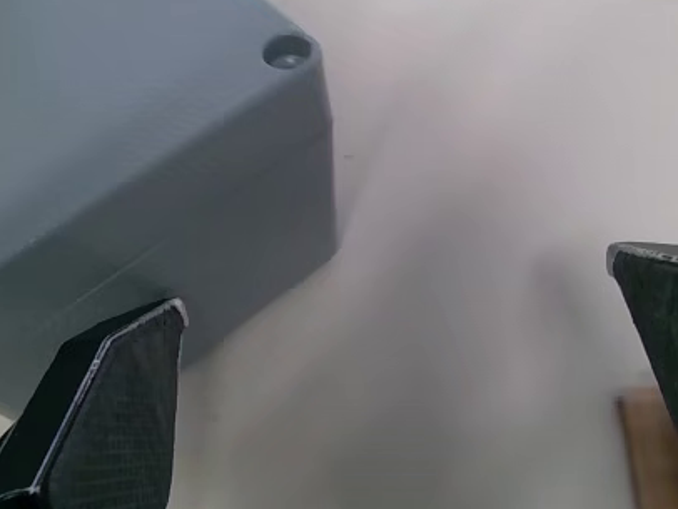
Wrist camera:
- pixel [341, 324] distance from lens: 13.4 cm
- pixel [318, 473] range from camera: 11.9 cm
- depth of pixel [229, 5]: 9.8 cm
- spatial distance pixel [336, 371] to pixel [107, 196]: 6.3 cm
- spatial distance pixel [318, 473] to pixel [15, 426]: 6.2 cm
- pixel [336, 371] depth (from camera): 12.9 cm
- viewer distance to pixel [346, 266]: 14.1 cm
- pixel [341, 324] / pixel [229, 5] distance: 6.6 cm
